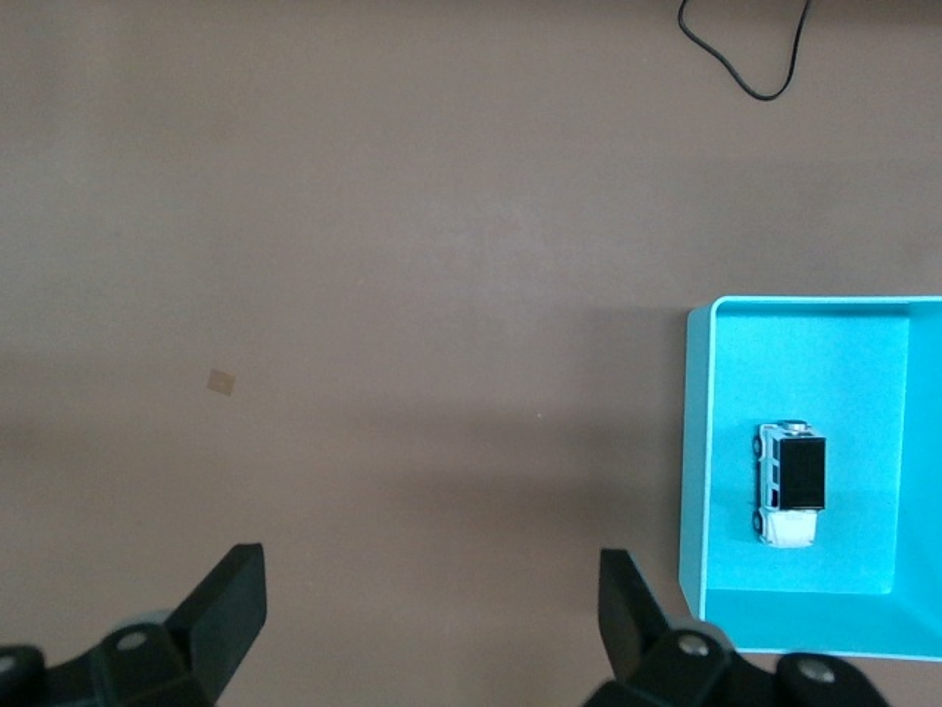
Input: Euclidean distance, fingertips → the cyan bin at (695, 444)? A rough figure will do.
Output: 44 centimeters away.
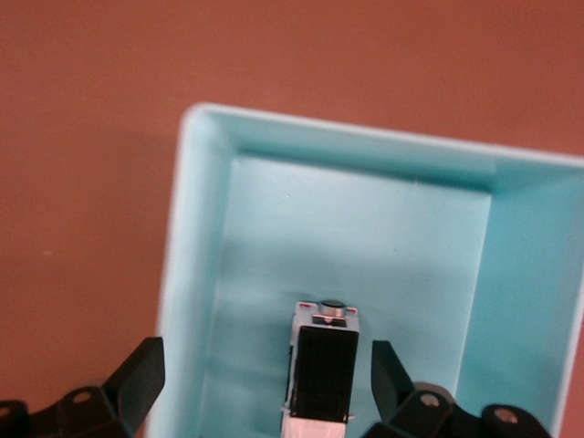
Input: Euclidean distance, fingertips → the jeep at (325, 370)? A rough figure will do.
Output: 11 centimeters away.
